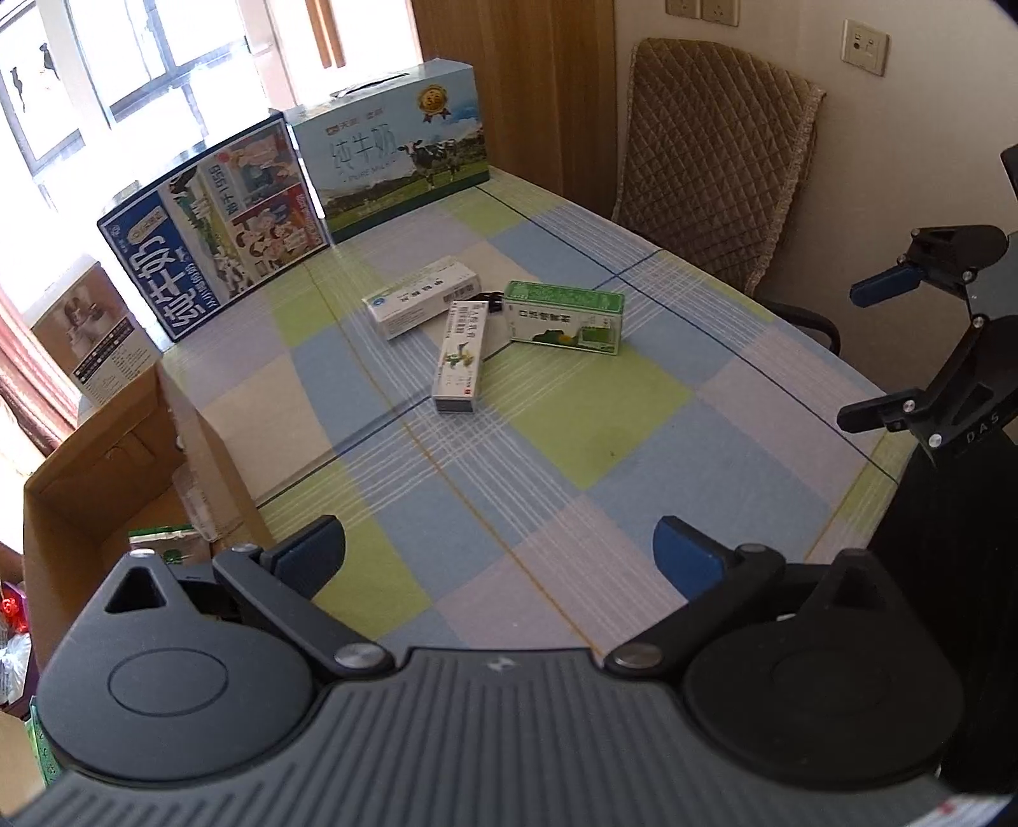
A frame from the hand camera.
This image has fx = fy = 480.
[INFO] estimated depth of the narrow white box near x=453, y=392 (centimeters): 42.0
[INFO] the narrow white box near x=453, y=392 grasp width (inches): 1.5
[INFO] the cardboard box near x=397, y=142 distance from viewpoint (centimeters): 58.5
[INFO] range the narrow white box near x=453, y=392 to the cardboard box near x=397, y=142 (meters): 0.407
